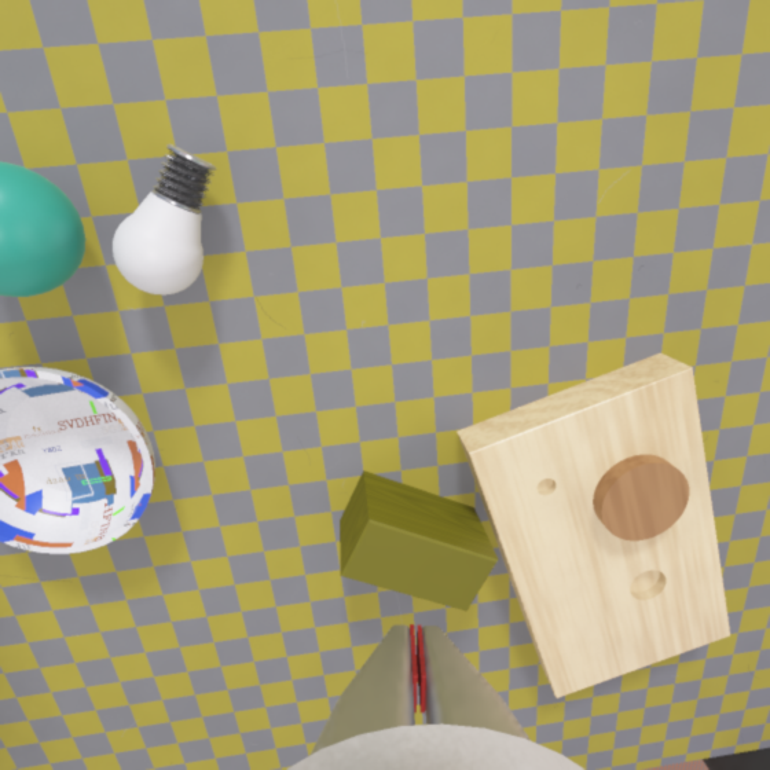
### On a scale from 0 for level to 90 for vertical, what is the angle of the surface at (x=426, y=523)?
around 90 deg

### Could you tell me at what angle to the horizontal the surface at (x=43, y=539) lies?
around 77 deg

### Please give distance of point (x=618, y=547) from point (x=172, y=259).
around 23 centimetres

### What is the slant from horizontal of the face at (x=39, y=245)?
around 50 deg

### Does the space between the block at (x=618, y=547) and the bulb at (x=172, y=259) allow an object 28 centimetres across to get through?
no

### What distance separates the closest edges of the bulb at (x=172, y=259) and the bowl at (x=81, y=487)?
around 4 centimetres

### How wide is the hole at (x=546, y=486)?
around 1 centimetre

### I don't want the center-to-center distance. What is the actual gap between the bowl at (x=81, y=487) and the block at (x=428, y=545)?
around 8 centimetres

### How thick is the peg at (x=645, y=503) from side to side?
around 4 centimetres

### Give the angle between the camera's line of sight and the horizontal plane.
around 69 deg

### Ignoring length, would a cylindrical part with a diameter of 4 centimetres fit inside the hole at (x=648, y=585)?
no

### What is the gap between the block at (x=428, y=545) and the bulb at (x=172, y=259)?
around 11 centimetres

